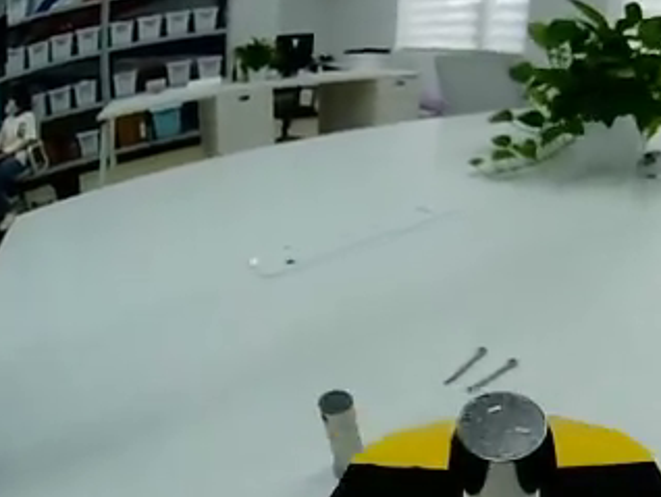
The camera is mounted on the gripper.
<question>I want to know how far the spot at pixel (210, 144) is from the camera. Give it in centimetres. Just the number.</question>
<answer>315.1</answer>
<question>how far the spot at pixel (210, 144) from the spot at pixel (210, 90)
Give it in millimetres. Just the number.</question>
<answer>502</answer>
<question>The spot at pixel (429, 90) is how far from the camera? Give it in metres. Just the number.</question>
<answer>3.536</answer>
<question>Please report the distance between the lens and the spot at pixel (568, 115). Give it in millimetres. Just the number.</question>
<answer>705</answer>
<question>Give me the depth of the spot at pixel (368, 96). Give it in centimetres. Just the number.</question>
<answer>317.4</answer>
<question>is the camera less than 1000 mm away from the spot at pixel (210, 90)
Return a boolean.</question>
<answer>false</answer>
